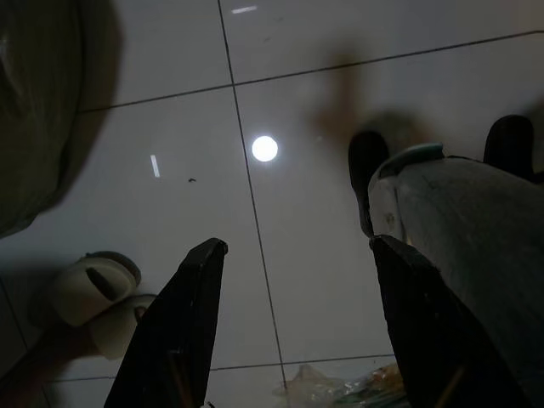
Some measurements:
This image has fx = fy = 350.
(1) How far back from the lens is the spot at [333, 133]? In mm, please. Digits only.
Solution: 612
(2) Between the spot at [129, 89] and the spot at [206, 75], what's the distance? In mm, please. Digits only.
Solution: 148
(3) please estimate depth for the spot at [129, 89]
In mm, please. Digits only.
Solution: 633
(4) Say how far the spot at [444, 286] is from the spot at [333, 133]. In mm, please. Digits only.
Solution: 555
(5) From the camera, how far is the spot at [206, 75]? In mm, please. Digits only.
Solution: 614
(6) Which of the spot at [216, 48] or the spot at [444, 286] is the shorter distance from the camera?
Solution: spot at [444, 286]
(7) Give the depth of the spot at [507, 141] relative to the camera. In mm, please. Digits only.
Solution: 563
(8) The spot at [507, 141] from the spot at [216, 48], distance? In mm, please. Digits only.
Solution: 509
